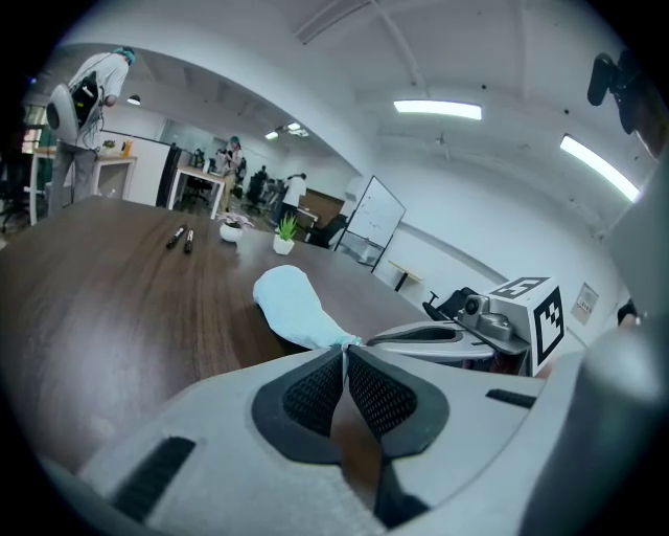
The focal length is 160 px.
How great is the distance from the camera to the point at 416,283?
9.069 ft

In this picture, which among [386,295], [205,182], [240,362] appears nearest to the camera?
[240,362]

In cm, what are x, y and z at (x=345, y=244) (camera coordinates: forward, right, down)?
(305.9, 9.2, -46.4)

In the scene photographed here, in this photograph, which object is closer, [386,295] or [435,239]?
[386,295]

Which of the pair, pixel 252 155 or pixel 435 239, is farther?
pixel 252 155

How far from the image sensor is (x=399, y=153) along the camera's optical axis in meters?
2.974

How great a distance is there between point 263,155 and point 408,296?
253.21 inches

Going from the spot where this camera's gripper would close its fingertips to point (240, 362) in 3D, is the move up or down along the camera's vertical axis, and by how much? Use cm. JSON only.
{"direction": "down", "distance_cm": 5.5}

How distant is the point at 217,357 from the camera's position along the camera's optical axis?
0.448 feet

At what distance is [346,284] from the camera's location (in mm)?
523

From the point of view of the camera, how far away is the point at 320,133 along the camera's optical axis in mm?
2277

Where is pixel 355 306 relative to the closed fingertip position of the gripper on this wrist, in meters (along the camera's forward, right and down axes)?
(0.303, 0.032, 0.048)

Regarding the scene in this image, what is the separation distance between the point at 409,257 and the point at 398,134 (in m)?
2.604

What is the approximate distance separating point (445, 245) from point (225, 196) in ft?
13.384

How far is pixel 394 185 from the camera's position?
3.045 metres

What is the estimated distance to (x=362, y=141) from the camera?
9.309 ft

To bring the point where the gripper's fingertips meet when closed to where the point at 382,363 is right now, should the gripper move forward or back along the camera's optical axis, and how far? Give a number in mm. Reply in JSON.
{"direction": "back", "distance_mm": 29}

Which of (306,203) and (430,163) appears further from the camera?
(306,203)

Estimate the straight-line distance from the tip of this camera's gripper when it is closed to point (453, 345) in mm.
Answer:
85

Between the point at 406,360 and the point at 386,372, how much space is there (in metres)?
0.015

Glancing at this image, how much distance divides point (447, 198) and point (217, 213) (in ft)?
13.976

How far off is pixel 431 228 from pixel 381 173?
174.1 cm

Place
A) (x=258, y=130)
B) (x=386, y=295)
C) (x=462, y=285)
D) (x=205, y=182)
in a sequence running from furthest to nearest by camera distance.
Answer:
(x=258, y=130) → (x=205, y=182) → (x=462, y=285) → (x=386, y=295)

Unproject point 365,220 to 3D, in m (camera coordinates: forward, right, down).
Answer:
(2.348, 0.375, -0.732)

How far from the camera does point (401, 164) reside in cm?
294.5

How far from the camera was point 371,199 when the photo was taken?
2.197 meters

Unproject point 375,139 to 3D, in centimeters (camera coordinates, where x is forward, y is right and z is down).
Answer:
(298.6, 79.6, -293.2)
